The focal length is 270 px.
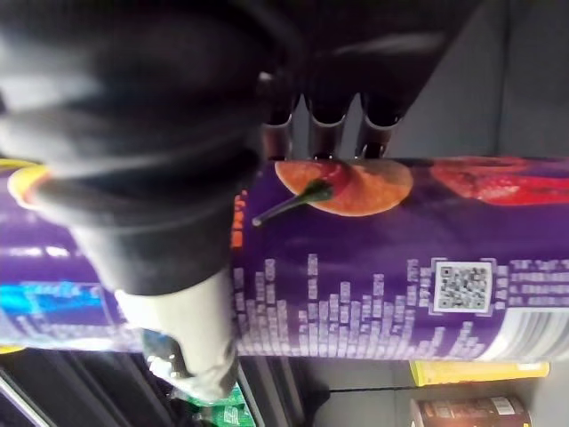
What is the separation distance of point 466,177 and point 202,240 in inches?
3.36

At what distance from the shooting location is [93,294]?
8.4 centimetres

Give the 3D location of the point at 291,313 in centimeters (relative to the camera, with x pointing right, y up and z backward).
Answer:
(0.4, -2.8, -8.4)

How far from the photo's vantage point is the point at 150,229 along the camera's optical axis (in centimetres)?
5.1

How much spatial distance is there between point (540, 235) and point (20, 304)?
0.16 m

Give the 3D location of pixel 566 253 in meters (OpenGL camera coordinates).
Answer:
(0.084, -0.009, -0.077)

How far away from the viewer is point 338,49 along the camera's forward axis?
6.2 centimetres

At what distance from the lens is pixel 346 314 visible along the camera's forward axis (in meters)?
0.08

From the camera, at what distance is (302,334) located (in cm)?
8.6

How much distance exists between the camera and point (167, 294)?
6.1 cm

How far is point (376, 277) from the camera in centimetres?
8.0

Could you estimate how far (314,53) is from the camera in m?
0.06

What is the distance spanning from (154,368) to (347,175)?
0.08m

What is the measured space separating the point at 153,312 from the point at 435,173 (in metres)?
0.09

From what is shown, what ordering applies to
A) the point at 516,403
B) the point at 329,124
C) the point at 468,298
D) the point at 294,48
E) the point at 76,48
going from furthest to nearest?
1. the point at 516,403
2. the point at 329,124
3. the point at 468,298
4. the point at 294,48
5. the point at 76,48

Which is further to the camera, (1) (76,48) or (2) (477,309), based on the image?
(2) (477,309)

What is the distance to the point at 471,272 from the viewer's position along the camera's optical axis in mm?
79

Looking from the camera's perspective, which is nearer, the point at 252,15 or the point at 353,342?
the point at 252,15

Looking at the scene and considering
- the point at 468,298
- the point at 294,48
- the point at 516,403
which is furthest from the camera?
the point at 516,403

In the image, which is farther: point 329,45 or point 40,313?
point 40,313

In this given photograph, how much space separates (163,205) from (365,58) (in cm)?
5.8

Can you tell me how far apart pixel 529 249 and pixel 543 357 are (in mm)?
40

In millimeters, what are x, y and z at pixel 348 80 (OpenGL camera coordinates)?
(19, 39, -73)
